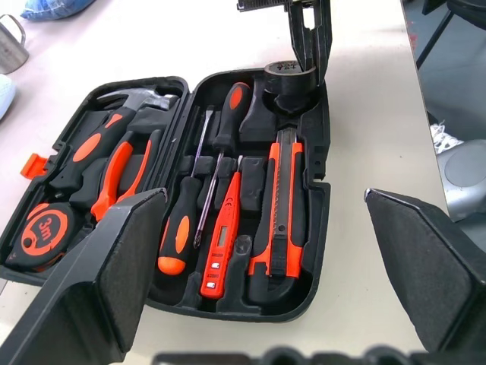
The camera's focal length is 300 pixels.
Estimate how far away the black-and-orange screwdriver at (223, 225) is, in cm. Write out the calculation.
Physical size ≈ 1.8 cm
Edge pixels: (215, 224), (237, 229)
Size in the image = √((237 − 215)² + (229 − 224)²) = 23 px
Depth = focal length × physical size / size in the image = 300 × 1.8 / 23 = 23.5 cm
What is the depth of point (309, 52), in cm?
25.8
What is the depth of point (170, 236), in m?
0.237
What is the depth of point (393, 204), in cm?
8.7
